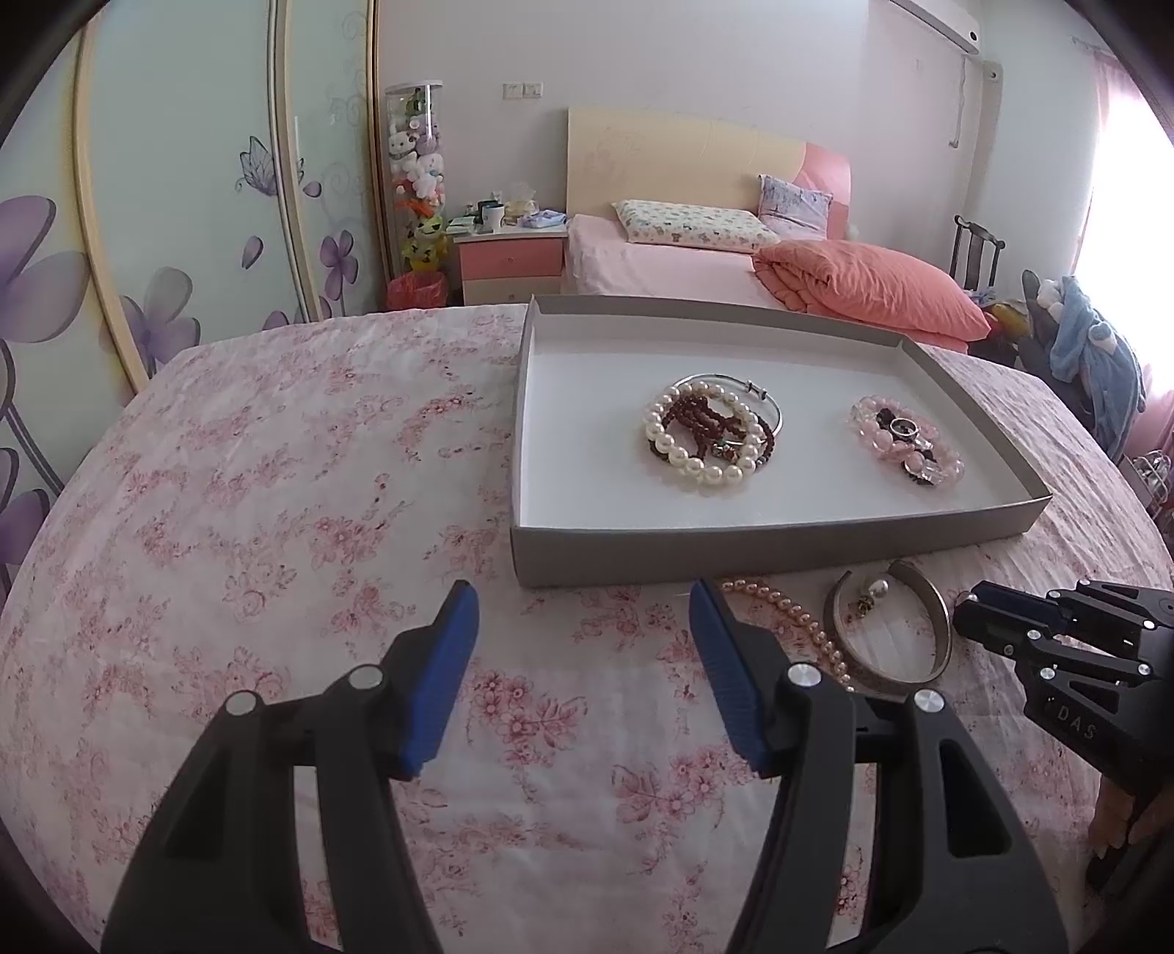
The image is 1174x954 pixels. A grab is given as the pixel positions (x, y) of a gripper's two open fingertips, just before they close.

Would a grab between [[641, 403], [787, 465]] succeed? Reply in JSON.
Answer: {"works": true}

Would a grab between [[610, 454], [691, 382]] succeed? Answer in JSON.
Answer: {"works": false, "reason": "slips"}

